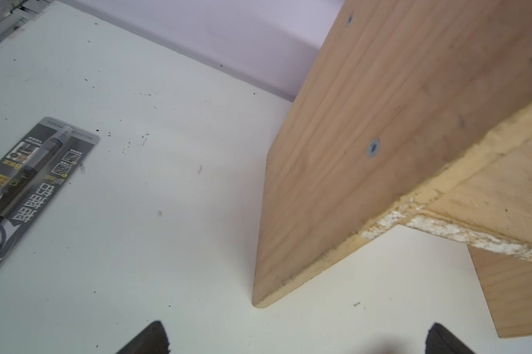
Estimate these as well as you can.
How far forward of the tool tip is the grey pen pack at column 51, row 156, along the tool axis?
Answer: Around 19.1 cm to go.
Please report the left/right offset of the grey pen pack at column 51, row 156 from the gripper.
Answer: Probably 25.0 cm to the left.
